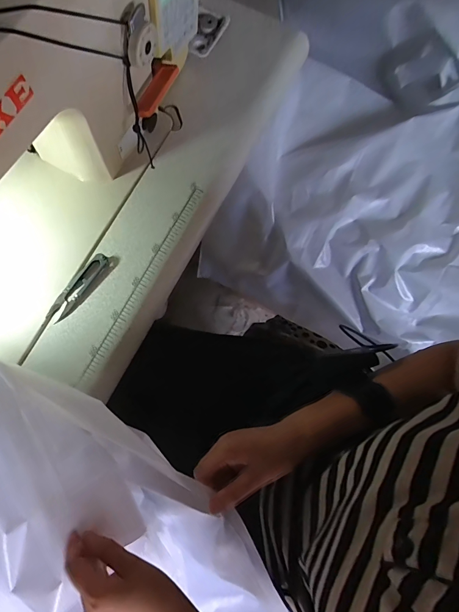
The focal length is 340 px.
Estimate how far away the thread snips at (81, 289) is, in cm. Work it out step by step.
Edges: (102, 254), (46, 325)
Actual span ≈ 11.3 cm
Span in pixels = √((102 − 46)² + (325 − 254)²) = 90 px
Distance from the camera = focal length × actual span / span in pixels = 340 × 11.3 / 90 = 42.7 cm
